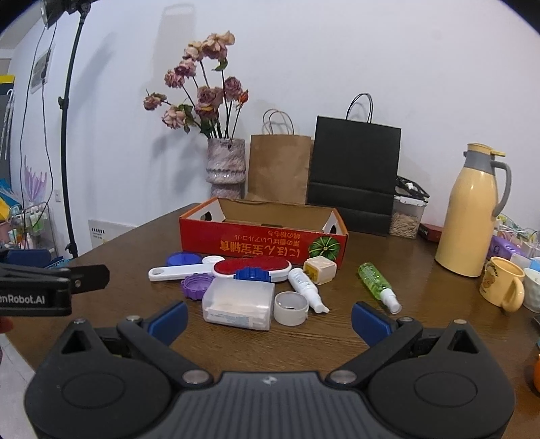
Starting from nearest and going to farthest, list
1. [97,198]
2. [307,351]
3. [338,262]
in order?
[307,351] → [338,262] → [97,198]

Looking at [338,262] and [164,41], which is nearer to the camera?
[338,262]

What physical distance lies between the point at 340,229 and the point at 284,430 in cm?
49.1

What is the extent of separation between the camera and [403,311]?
0.349 m

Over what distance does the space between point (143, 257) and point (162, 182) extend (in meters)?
0.614

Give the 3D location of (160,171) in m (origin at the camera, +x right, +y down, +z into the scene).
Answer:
(-0.467, -0.305, 0.952)

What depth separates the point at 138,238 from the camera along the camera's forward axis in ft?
1.790

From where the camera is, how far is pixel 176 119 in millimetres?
641

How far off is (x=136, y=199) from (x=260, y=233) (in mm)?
846

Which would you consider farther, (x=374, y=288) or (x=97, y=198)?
(x=97, y=198)

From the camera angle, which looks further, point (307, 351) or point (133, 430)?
point (307, 351)

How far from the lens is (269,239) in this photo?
467 mm

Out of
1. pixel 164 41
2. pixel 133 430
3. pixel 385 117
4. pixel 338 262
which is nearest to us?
pixel 133 430

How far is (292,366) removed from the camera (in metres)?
0.246

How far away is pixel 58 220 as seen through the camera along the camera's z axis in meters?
1.270

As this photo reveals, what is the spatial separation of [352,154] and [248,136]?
369 millimetres

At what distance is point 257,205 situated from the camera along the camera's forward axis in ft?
2.235

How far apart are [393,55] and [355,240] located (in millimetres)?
655

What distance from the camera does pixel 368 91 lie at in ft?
2.185

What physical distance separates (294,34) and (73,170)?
1345mm

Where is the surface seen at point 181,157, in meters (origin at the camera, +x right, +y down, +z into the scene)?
(-0.355, -0.342, 0.908)

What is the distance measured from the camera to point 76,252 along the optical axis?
2.596 feet

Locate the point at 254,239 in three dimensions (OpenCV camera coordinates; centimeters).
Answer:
(-3.1, -0.9, 47.1)
